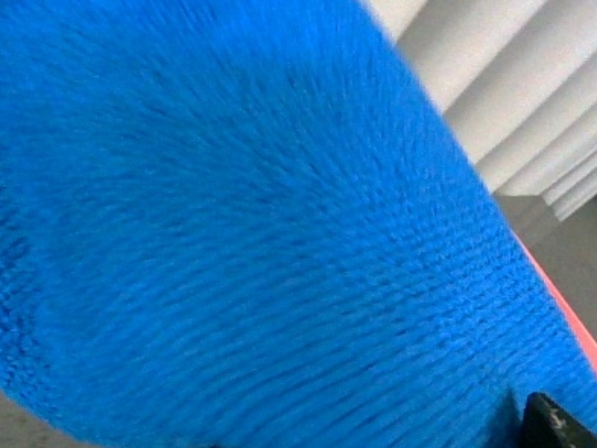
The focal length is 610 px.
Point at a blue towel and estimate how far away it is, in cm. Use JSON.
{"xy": [158, 179], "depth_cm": 8.7}
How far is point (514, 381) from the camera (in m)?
0.099
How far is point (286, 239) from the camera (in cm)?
8.5
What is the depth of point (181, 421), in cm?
8.0
